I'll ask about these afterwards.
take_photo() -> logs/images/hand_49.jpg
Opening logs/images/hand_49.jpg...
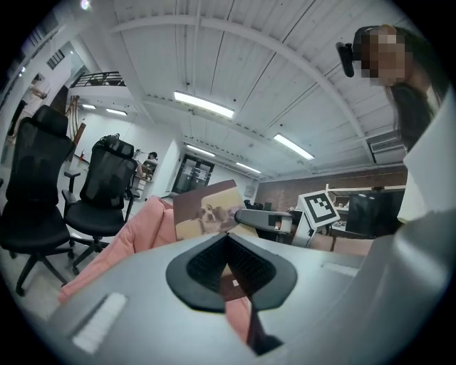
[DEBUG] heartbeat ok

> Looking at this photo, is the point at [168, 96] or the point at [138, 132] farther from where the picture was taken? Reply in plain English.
Between the point at [138, 132] and the point at [168, 96], the one that lies farther from the camera is the point at [138, 132].
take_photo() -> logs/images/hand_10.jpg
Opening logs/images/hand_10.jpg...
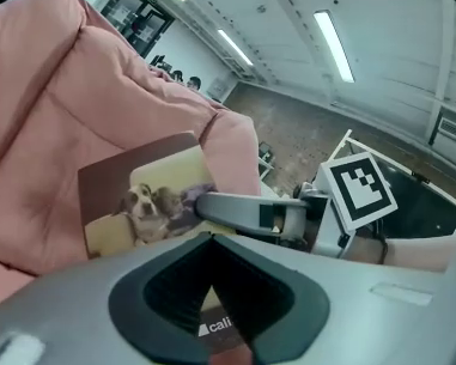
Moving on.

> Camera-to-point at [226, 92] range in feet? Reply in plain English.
The camera sees the point at [226, 92] at a depth of 16.6 feet.
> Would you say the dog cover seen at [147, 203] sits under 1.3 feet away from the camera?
Yes.
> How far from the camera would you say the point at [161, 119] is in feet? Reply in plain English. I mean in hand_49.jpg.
By my estimate, the point at [161, 119] is 10.8 feet from the camera.
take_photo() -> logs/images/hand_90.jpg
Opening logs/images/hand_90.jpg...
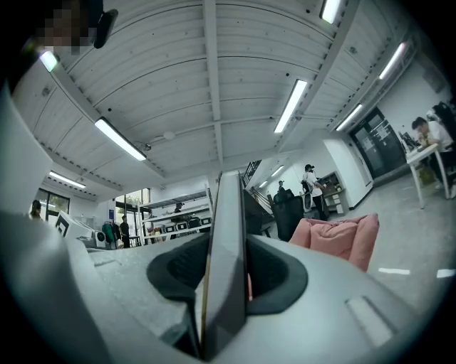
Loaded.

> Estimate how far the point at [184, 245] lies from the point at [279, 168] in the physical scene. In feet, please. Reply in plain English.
Between the point at [279, 168] and the point at [184, 245], the distance is 18.7 feet.
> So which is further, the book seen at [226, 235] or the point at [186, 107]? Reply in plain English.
Looking at the book seen at [226, 235] and the point at [186, 107], the one further back is the point at [186, 107].
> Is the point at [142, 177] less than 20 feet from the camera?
Yes.
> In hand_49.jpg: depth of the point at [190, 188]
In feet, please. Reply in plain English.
The point at [190, 188] lies at roughly 16.6 feet from the camera.
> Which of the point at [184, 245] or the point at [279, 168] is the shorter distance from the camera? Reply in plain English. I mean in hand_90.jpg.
The point at [184, 245] and the point at [279, 168] differ in depth, and the closer of them is the point at [184, 245].
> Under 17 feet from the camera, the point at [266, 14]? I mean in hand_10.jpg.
Yes.
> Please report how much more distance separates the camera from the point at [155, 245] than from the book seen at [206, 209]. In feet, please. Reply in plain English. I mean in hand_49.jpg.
The distance from the camera to the point at [155, 245] exceeds that to the book seen at [206, 209] by 0.9 feet.
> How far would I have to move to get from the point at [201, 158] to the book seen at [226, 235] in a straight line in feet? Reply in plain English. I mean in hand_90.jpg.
A string stretched from the point at [201, 158] to the book seen at [226, 235] would measure 10.9 feet.
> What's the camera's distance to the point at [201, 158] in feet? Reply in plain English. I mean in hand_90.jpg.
The range from the camera to the point at [201, 158] is 10.6 feet.
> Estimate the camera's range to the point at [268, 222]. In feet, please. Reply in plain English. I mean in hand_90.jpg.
The point at [268, 222] lies at roughly 17.0 feet from the camera.
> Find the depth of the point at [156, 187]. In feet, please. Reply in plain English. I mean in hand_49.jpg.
The camera sees the point at [156, 187] at a depth of 11.6 feet.
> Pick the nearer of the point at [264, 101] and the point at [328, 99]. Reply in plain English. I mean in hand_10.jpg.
Between the point at [264, 101] and the point at [328, 99], the one more in the foreground is the point at [328, 99].
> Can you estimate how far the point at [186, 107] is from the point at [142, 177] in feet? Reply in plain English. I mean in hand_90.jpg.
The straight-line distance between the point at [142, 177] and the point at [186, 107] is 9.2 feet.
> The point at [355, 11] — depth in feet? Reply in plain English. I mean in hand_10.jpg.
From where the picture was taken, the point at [355, 11] is about 4.5 feet away.
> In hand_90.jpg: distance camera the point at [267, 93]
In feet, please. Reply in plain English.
The distance from the camera to the point at [267, 93] is 5.4 feet.
